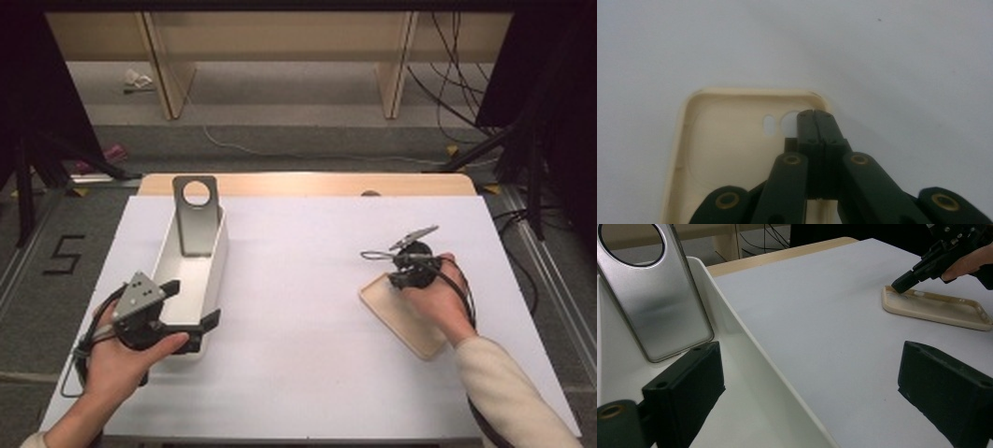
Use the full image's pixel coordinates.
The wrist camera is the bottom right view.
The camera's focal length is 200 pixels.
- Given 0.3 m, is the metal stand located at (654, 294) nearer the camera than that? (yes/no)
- Yes
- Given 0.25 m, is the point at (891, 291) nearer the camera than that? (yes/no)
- No
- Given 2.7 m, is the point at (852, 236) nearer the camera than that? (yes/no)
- Yes
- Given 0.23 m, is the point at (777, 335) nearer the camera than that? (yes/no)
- No
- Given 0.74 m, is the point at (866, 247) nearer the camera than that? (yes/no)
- Yes
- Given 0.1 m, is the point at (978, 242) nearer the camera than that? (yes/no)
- No
